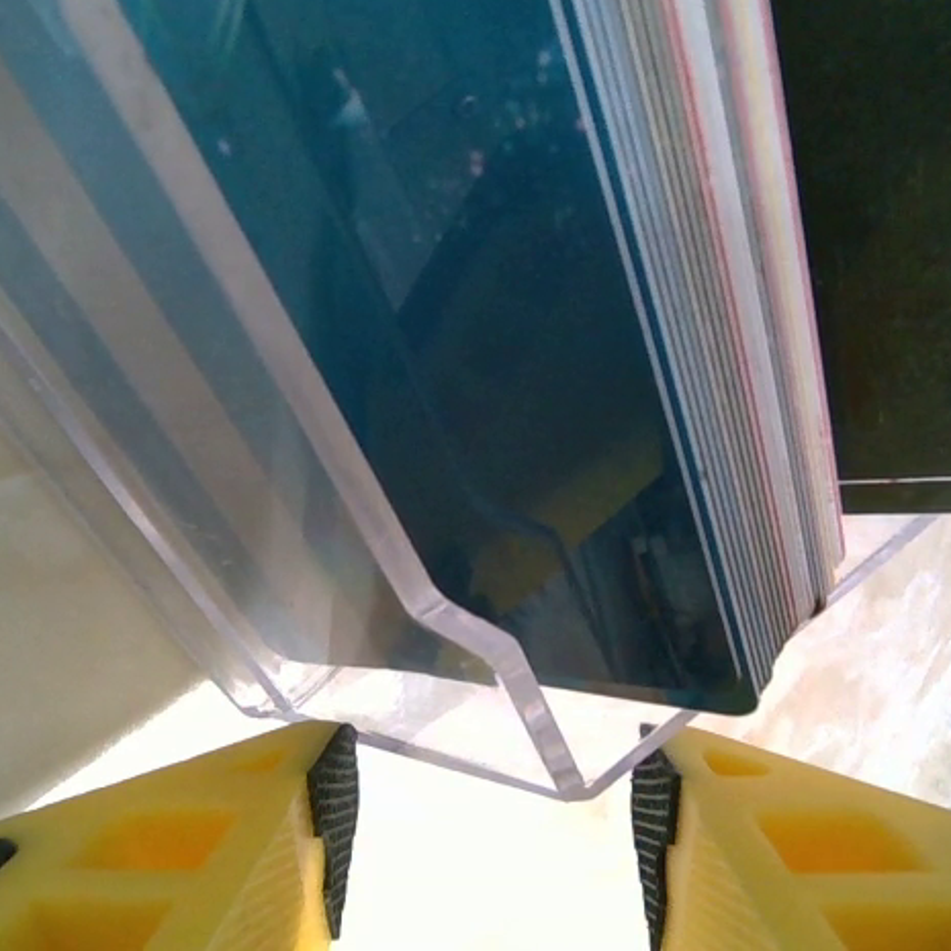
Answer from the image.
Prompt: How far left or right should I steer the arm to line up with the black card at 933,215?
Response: 0.033 m right.

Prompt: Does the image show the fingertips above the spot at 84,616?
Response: No.

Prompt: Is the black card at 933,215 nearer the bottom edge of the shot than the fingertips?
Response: No.

